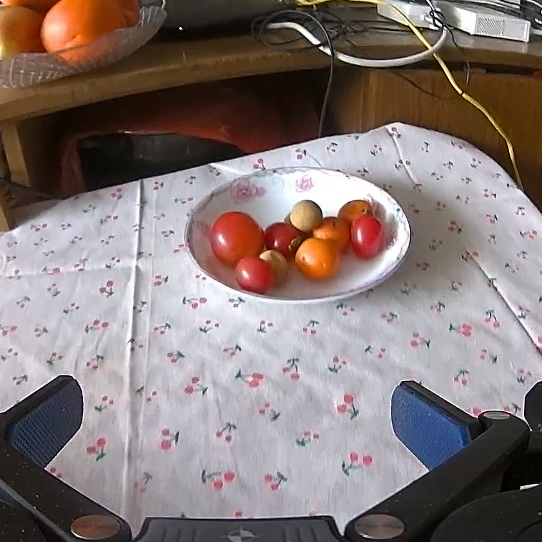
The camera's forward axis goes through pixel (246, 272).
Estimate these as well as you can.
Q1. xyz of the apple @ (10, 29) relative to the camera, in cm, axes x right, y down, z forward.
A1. (-22.7, -24.3, 39.4)

